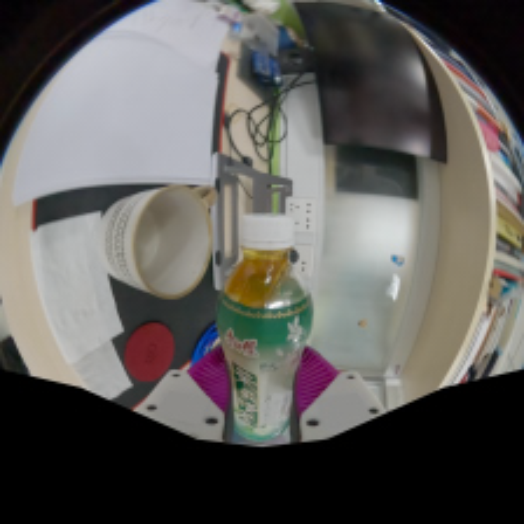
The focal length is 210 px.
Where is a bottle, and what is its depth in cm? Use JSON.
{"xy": [265, 312], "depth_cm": 8.8}
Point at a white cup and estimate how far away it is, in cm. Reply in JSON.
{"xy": [160, 242], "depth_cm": 20.6}
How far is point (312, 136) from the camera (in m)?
0.44
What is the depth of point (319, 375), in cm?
10.0
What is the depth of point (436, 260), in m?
0.38
